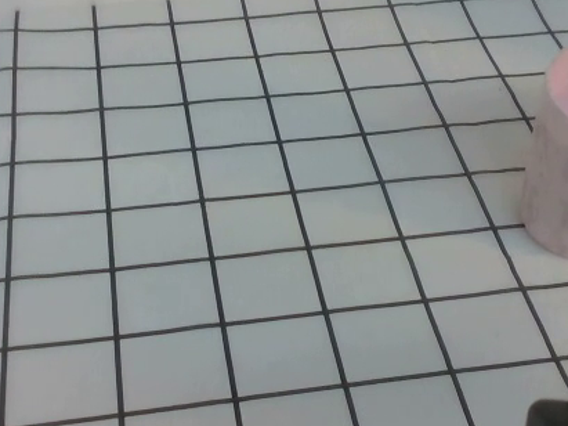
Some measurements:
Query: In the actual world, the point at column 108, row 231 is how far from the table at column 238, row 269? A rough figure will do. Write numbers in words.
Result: seven centimetres
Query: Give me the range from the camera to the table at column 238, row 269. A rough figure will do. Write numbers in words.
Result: forty-two centimetres
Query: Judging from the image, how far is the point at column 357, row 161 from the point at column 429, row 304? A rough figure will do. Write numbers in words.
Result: eleven centimetres
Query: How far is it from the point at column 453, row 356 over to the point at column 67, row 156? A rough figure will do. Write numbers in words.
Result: twenty-four centimetres
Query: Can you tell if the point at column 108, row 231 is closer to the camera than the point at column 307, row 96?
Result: yes
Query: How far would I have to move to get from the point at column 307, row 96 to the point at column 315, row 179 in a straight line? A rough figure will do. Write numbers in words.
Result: eight centimetres
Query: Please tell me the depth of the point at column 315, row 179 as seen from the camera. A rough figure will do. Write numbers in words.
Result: forty-seven centimetres
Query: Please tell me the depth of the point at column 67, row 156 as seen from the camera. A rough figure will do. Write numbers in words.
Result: forty-seven centimetres
